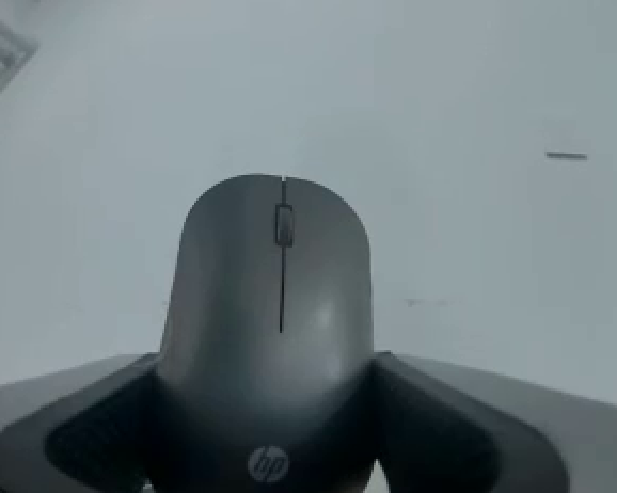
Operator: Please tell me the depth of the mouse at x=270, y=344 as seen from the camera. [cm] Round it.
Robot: 9 centimeters.
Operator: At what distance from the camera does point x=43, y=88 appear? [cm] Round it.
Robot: 89 centimeters.
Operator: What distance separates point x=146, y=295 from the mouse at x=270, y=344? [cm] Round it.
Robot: 66 centimeters.
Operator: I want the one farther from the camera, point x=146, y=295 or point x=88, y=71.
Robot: Point x=88, y=71.
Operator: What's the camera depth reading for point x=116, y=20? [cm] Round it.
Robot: 86 centimeters.
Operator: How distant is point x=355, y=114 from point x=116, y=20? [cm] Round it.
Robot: 98 centimeters.
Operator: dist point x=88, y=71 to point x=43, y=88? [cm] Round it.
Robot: 27 centimeters.
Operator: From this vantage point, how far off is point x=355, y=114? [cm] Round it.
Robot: 62 centimeters.
